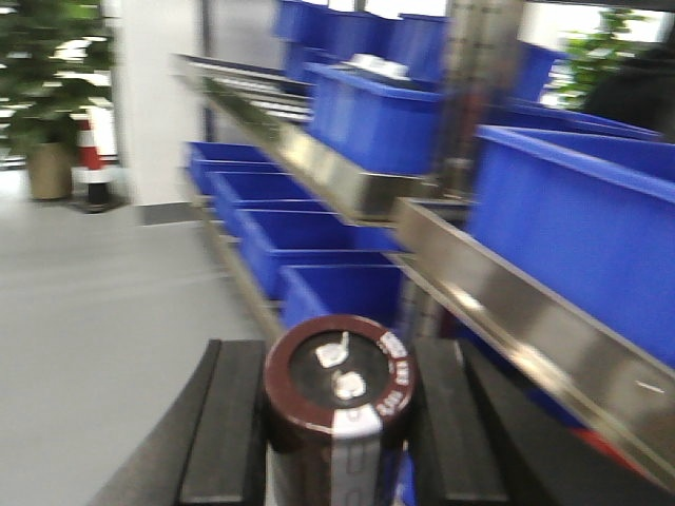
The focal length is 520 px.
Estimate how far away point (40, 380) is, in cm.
170.5
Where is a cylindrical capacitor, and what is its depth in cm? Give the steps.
Position in the image: (339, 373)
Edges: (269, 410), (407, 410)
Apparent size = 407 - 269 = 138 px
Physical size: about 2.6 cm
Distance = focal length * physical size / apparent size = 520 * 2.6 / 138 = 9.8 cm
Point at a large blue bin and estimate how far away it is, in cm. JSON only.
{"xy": [575, 208], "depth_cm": 58.6}
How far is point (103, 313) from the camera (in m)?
2.057
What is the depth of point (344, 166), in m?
0.981
